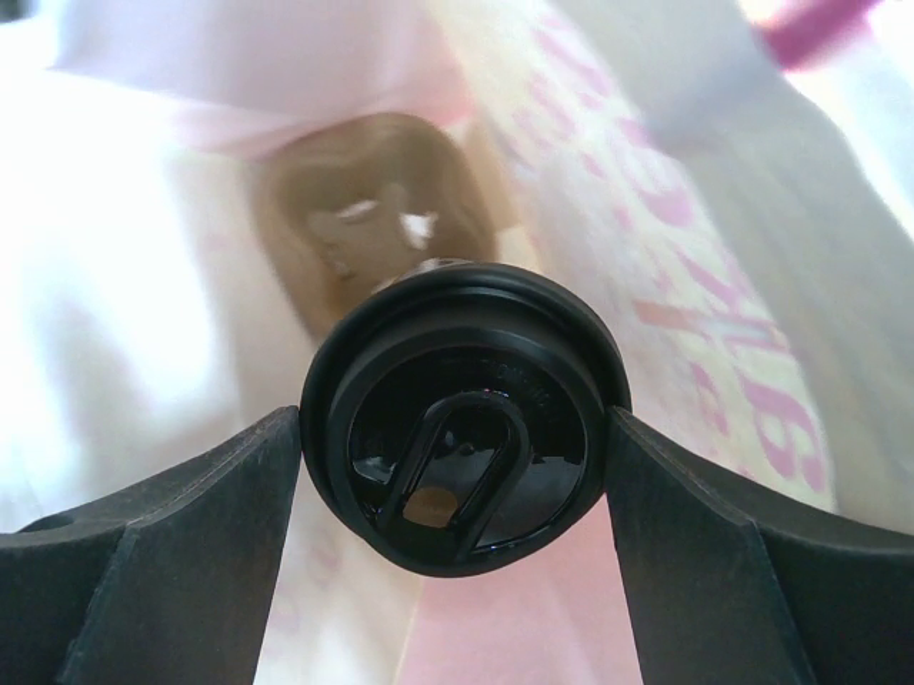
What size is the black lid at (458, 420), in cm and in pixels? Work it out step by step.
Physical span ≈ 8.4 cm
Opposite edges: (330, 506), (601, 325)
Span in the image = √((601 − 330)² + (506 − 325)²) = 326 px
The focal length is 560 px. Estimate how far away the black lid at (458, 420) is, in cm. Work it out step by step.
Depth = focal length × physical span ÷ span in the image = 560 × 8.4 ÷ 326 = 14.4 cm
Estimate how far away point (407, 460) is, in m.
0.14
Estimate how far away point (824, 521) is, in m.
0.08
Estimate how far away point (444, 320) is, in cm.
13.0
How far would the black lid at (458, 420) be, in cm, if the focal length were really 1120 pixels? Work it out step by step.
Depth = focal length × physical span ÷ span in the image = 1120 × 8.4 ÷ 326 = 28.9 cm
